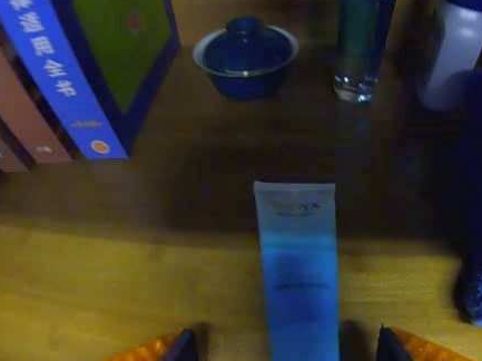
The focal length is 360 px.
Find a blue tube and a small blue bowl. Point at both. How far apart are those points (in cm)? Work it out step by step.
Blue tube: at (294, 203), depth ~ 21.5 cm
Small blue bowl: at (244, 56), depth ~ 23.2 cm
Gap in the image plane ~ 12.0 cm
Depth gap = 23.2 - 21.5 = 1.7 cm
Total distance = sqrt(gap in the image plane**2 + depth gap**2) = sqrt(12.0**2 + 1.7**2) = 12.1 cm
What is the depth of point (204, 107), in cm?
27.6
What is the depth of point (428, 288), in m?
0.188
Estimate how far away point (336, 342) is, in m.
0.154
